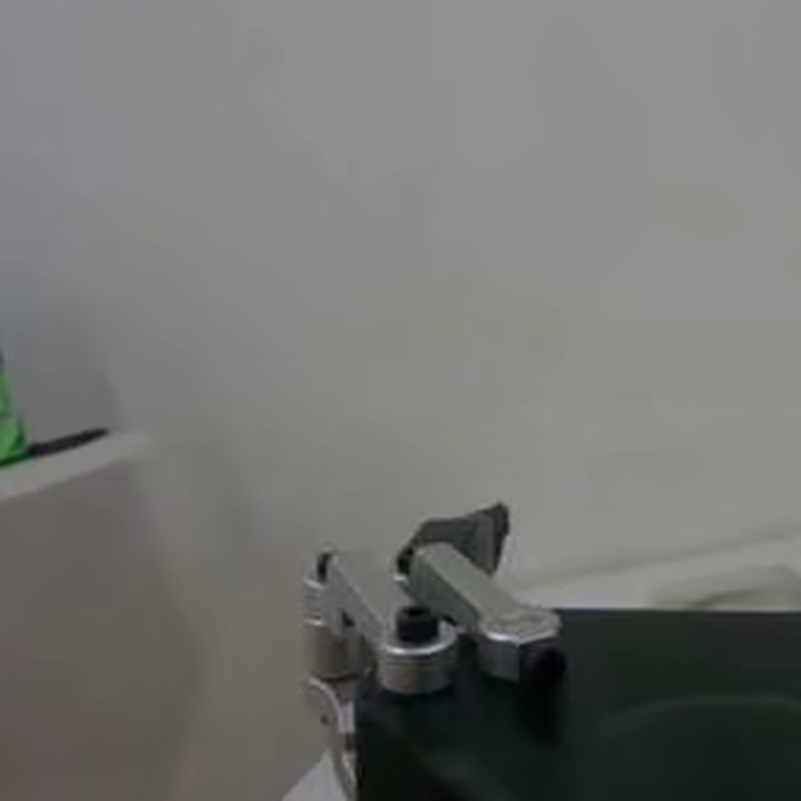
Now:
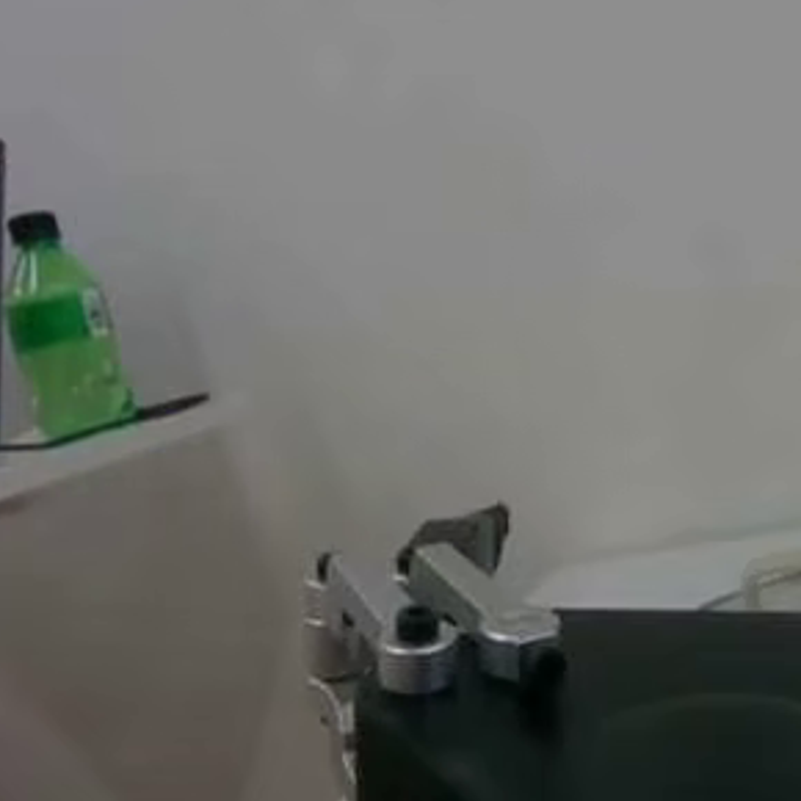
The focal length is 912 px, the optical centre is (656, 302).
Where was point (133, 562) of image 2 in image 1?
[35, 603]
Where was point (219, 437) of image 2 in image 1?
[126, 471]
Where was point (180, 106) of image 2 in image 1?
[82, 130]
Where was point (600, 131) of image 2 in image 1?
[514, 156]
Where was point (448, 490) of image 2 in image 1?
[364, 521]
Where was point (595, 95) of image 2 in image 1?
[508, 120]
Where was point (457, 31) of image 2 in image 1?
[367, 55]
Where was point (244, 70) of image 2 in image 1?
[148, 93]
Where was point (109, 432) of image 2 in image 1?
out of view
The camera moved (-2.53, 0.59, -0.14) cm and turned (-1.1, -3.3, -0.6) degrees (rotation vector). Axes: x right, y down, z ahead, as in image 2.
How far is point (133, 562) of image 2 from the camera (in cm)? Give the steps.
Same point in image 1: (35, 603)
Lens distortion: too large to triangulate
Estimated depth ≈ 89.5 cm
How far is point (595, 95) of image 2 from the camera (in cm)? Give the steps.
Same point in image 1: (508, 120)
Lens distortion: small
With the camera's turn undone = (508, 120) rotated by (1.1, 3.3, 0.6) degrees = (563, 102)
Shift in x = 563 - 595 = -32 px
Pixels from centre = 563 - 656 = -93 px
Depth = (focal length · move right - pixels from centre · move ahead) / shift = (912 · (-2.53) - (-93) · (-0.14)) / (-32) = (-2307.36 - 13.02) / (-32) = -2320.38 / (-32) = 72.5 cm
